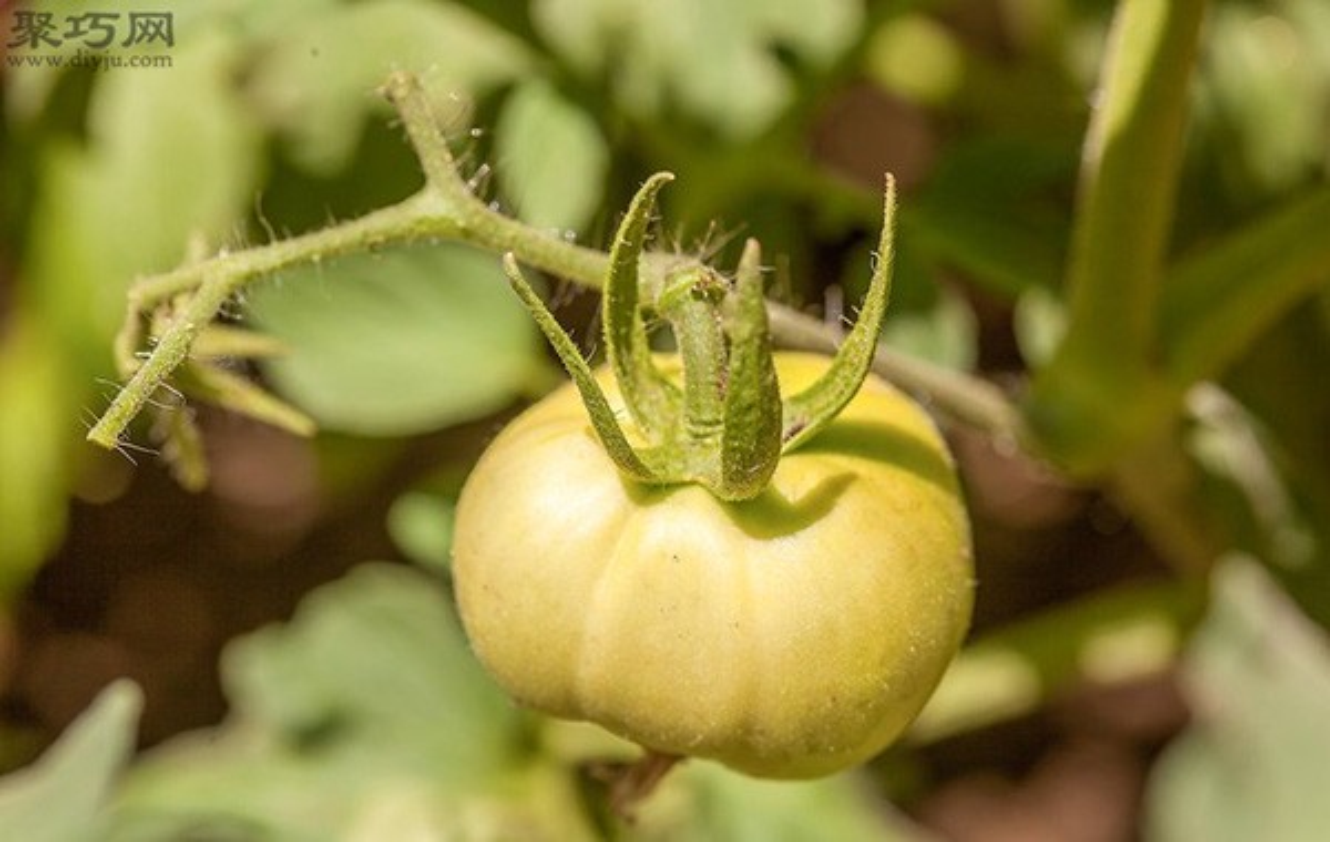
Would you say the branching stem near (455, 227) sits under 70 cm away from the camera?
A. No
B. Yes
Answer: B. Yes
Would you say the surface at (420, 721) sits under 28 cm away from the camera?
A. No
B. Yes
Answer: A. No
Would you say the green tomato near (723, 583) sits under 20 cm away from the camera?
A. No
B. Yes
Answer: A. No
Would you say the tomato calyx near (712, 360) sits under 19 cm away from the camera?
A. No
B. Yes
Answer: A. No
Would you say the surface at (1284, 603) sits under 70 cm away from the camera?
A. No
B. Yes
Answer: B. Yes
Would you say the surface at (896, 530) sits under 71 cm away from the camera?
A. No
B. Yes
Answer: B. Yes
